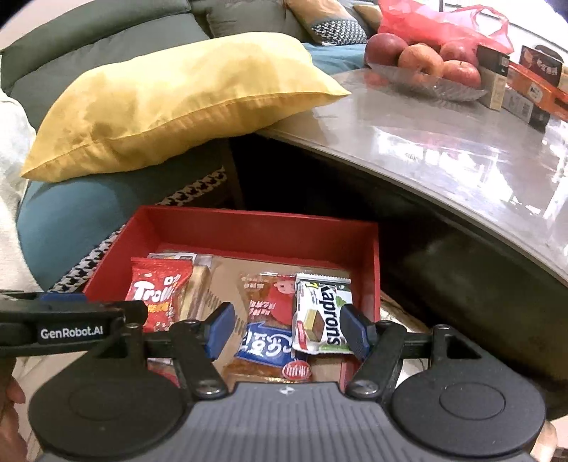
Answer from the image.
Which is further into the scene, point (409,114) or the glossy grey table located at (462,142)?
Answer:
point (409,114)
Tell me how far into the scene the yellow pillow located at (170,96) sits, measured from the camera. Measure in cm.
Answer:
about 21.7 cm
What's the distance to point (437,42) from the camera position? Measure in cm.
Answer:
about 34.9 cm
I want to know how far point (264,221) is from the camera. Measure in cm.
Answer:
about 28.2 cm
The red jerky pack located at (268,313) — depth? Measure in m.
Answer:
about 0.244 m
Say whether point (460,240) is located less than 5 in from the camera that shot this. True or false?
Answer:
false
